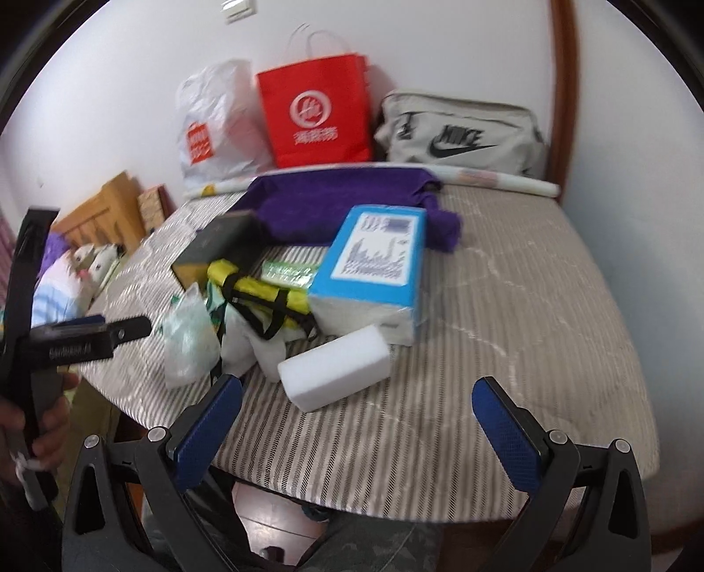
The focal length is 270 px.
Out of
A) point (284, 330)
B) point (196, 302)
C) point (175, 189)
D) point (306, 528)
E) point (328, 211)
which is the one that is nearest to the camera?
point (284, 330)

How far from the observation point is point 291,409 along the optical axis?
8.48 inches

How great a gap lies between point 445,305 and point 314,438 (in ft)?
0.61

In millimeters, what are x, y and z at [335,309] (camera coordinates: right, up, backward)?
(-18, -8, -228)

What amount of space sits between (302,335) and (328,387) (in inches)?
3.11

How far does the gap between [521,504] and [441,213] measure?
32.5cm

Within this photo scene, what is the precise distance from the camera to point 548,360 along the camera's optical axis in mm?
216

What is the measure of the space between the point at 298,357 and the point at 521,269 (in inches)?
11.52

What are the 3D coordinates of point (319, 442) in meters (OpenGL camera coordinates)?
(-0.030, -0.114, -0.194)

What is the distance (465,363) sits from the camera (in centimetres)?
22.9

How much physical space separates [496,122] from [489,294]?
40.6 centimetres

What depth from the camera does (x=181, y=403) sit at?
0.22 m

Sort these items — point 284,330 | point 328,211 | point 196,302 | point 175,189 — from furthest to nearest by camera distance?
point 175,189 → point 328,211 → point 196,302 → point 284,330

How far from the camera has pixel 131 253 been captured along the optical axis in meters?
0.89

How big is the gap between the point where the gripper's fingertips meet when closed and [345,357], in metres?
0.06

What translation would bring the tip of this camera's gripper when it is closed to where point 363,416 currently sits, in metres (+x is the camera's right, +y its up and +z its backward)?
(0.003, -0.059, -0.079)

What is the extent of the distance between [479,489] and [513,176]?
536 mm

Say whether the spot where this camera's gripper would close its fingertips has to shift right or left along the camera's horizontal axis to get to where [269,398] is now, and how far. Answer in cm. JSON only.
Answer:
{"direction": "left", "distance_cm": 8.1}

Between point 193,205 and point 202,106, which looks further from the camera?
point 193,205

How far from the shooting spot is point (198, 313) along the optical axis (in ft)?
0.84

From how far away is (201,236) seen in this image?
0.32m

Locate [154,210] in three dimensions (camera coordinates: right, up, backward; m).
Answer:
(-0.784, 0.343, -0.790)

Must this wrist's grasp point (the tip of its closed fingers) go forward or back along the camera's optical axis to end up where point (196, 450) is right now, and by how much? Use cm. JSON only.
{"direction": "back", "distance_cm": 6.3}

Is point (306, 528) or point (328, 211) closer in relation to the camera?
point (328, 211)

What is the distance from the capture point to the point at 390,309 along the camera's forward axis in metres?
0.21

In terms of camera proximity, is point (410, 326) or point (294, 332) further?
point (294, 332)

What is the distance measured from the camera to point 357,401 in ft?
0.71
